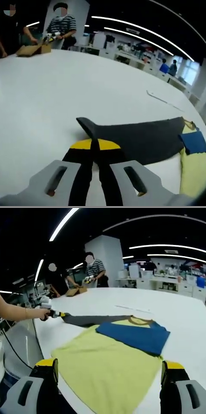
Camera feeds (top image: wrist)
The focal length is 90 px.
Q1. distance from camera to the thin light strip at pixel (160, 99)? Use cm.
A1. 41.5

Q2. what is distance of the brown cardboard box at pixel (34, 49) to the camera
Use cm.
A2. 55.3

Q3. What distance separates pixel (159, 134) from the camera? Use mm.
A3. 208

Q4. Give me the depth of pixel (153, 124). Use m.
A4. 0.244

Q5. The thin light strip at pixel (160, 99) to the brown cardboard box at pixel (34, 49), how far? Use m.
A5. 1.056

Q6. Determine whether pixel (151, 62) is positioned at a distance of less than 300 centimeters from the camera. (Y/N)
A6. Y

